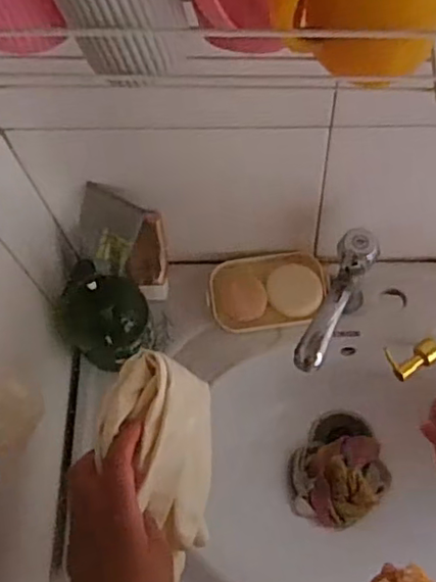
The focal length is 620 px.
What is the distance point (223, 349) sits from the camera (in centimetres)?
71.1

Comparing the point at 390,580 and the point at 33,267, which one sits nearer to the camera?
the point at 390,580

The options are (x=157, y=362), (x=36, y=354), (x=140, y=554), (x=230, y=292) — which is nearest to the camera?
(x=140, y=554)

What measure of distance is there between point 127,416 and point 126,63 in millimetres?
252

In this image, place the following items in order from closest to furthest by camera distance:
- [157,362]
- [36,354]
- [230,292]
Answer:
[157,362], [36,354], [230,292]

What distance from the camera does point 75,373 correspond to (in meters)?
0.72

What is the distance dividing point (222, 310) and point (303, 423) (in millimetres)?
178

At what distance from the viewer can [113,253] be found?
2.227ft

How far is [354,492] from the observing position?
0.71m

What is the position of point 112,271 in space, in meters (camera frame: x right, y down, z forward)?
(-0.110, -0.020, 0.692)

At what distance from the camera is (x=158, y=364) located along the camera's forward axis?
19.23 inches

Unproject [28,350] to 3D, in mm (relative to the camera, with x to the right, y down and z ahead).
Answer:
(-171, 56, 594)

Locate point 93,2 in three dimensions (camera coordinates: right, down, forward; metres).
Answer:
(-0.058, -0.138, 0.315)

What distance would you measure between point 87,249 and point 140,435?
0.27 metres

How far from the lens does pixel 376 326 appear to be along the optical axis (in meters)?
0.73

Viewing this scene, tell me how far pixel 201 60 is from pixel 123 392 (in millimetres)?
250

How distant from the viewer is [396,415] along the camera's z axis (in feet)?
2.40

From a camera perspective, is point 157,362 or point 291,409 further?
point 291,409

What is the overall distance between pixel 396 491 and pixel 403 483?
0.01 meters

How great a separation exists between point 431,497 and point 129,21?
1.989 feet

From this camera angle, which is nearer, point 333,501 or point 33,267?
point 33,267

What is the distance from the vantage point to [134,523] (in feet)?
1.41

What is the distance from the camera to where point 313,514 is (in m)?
0.71
